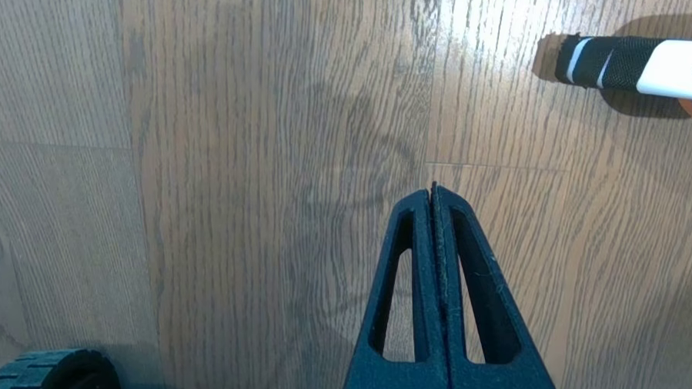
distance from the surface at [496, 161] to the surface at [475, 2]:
5.0 in
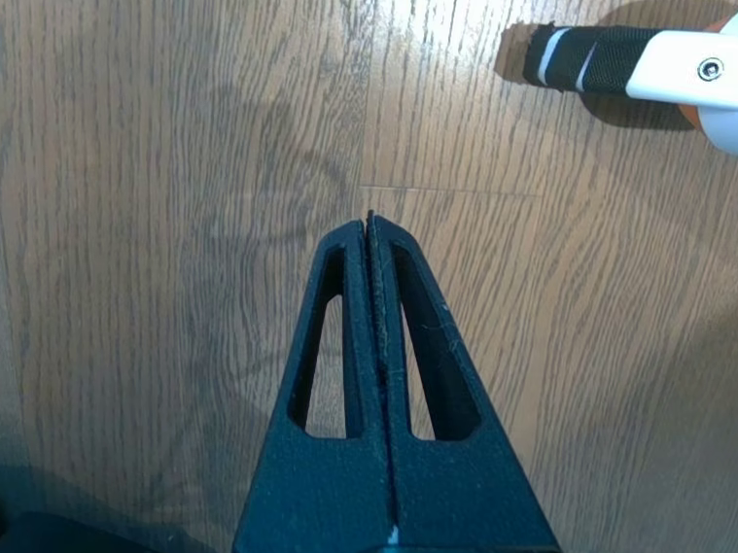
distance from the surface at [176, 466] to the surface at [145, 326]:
5.0 in
